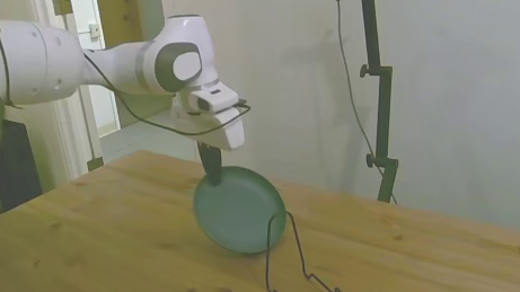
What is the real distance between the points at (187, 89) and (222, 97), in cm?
7.0
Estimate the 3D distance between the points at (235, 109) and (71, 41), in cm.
34.1
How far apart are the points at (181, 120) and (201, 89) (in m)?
0.13
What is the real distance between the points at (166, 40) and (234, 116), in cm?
18.7
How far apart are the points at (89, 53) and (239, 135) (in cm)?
30.6
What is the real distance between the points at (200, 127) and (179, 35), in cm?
19.7
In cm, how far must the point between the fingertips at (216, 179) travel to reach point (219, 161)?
4.7
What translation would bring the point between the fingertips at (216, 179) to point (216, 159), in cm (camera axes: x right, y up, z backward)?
-0.1, 4.6, 2.9
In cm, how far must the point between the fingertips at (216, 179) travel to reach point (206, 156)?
5.8
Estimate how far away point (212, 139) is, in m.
0.86
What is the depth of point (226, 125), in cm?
80.6
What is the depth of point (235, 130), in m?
0.82
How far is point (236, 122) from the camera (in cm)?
81.8
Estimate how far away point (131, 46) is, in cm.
79.9
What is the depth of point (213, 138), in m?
0.85
